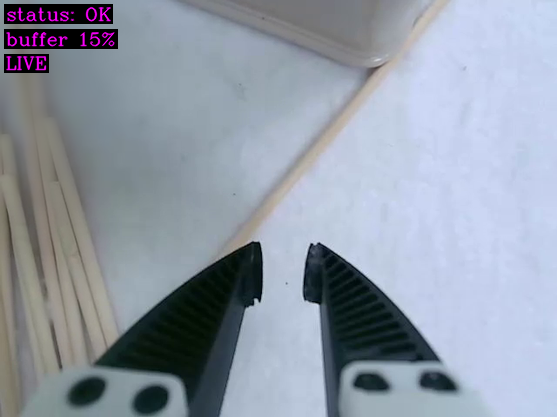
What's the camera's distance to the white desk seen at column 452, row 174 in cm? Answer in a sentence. Looking through the camera, the white desk seen at column 452, row 174 is about 16.9 centimetres away.
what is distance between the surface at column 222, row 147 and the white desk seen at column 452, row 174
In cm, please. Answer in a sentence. The direct distance between the surface at column 222, row 147 and the white desk seen at column 452, row 174 works out to 9.9 centimetres.
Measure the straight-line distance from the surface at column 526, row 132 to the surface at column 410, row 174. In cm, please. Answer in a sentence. The estimated distance from the surface at column 410, row 174 to the surface at column 526, row 132 is 5.4 centimetres.
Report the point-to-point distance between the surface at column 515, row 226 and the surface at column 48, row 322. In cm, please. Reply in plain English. Straight-line distance, the surface at column 515, row 226 to the surface at column 48, row 322: 20.3 centimetres.
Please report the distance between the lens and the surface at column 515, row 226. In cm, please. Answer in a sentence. Looking through the camera, the surface at column 515, row 226 is about 16.9 centimetres away.
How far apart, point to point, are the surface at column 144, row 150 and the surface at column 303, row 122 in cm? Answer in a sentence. Measured point to point, the surface at column 144, row 150 and the surface at column 303, row 122 are 6.9 centimetres apart.
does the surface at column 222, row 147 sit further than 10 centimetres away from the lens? Yes.
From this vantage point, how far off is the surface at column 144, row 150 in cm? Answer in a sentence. The depth of the surface at column 144, row 150 is 16.8 centimetres.
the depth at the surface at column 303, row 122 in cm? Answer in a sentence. The surface at column 303, row 122 lies at roughly 16.9 centimetres from the camera.
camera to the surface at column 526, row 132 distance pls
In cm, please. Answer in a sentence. From the lens, the surface at column 526, row 132 is about 17.0 centimetres away.
